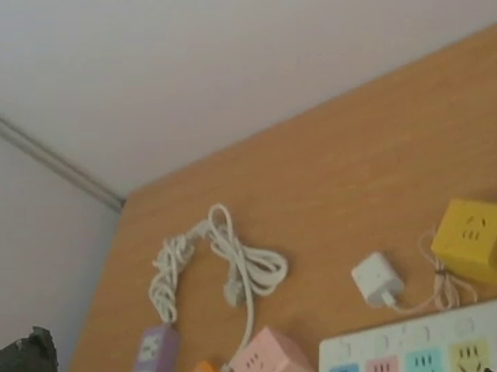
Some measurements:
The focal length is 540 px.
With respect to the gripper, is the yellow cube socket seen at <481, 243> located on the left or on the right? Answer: right
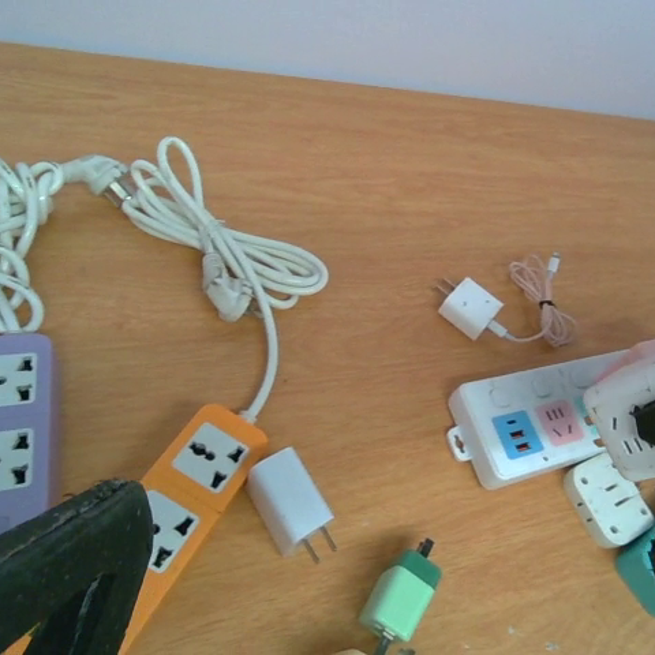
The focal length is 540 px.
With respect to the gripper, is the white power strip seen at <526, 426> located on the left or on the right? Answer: right
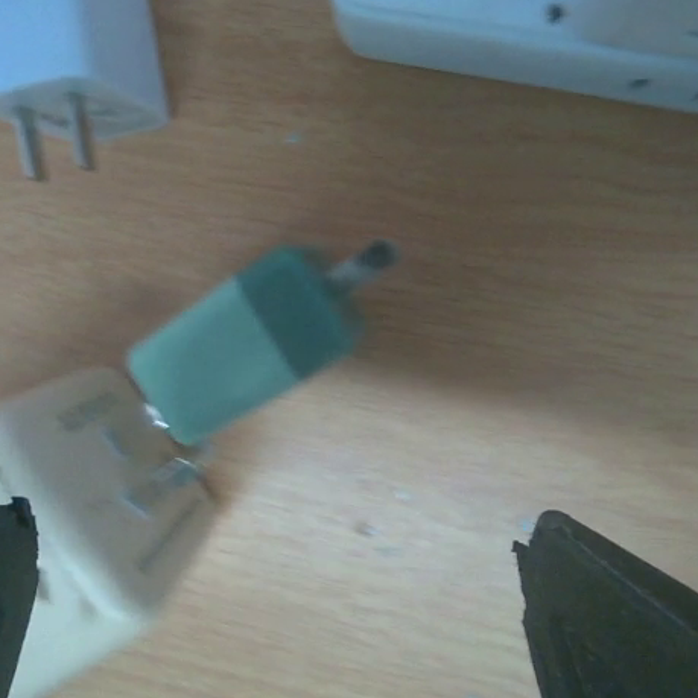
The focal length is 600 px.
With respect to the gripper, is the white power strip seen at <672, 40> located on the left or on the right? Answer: right
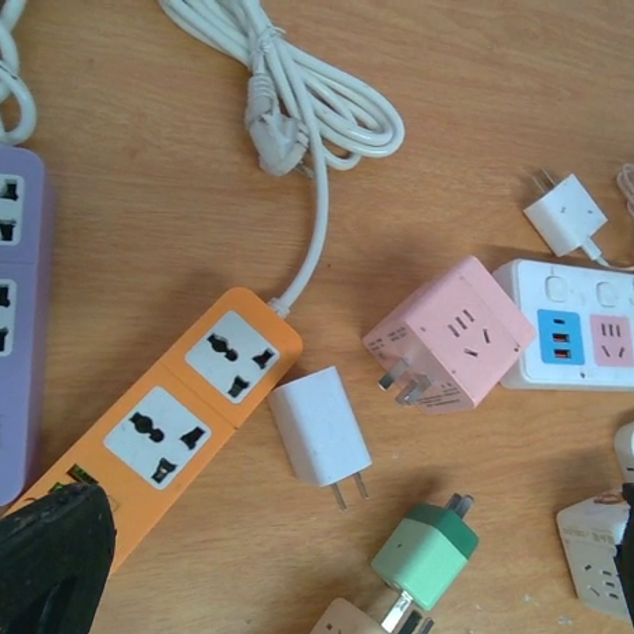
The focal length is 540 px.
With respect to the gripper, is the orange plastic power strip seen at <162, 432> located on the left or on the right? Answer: left
